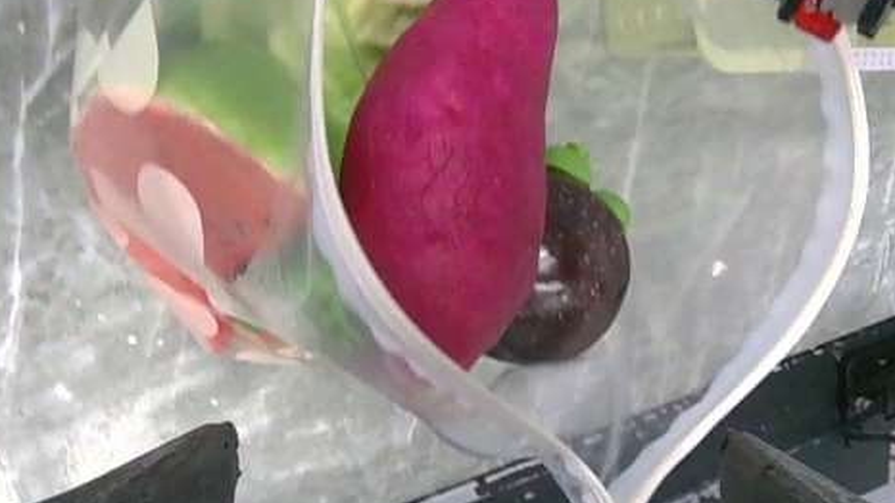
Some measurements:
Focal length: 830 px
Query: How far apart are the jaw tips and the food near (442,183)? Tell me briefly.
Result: 7.4 cm, roughly.
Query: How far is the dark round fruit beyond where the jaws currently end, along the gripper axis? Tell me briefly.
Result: About 8.0 cm, forward only.
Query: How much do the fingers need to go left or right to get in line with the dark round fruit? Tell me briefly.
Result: Estimate: 2.3 cm to the right.
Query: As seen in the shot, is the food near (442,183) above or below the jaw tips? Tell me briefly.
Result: In the shot, the food near (442,183) is above the jaw tips.
